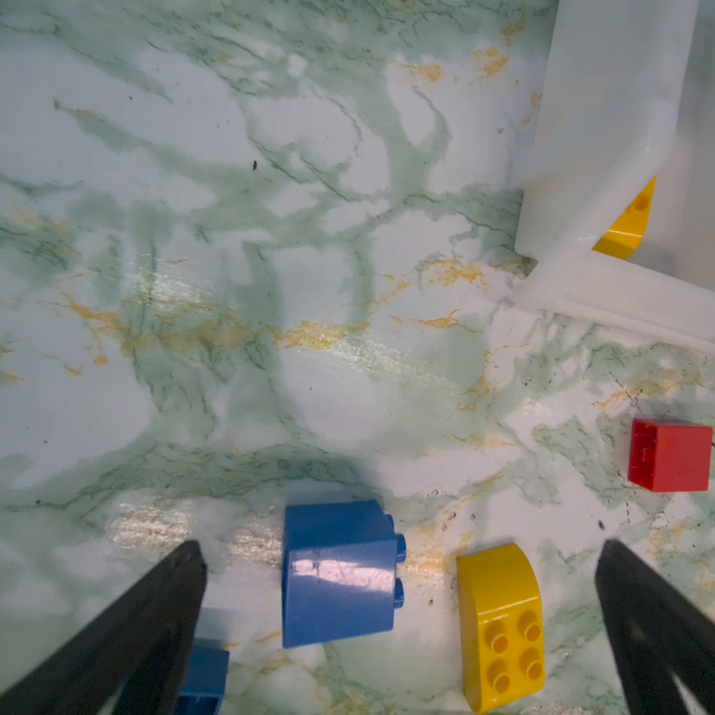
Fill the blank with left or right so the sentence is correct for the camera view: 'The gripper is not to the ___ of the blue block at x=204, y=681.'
Left
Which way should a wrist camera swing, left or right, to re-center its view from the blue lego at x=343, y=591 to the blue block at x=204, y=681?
Left
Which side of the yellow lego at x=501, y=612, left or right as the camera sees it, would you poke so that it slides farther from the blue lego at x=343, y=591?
Left
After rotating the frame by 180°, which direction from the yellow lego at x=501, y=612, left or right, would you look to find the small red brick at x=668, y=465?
Left
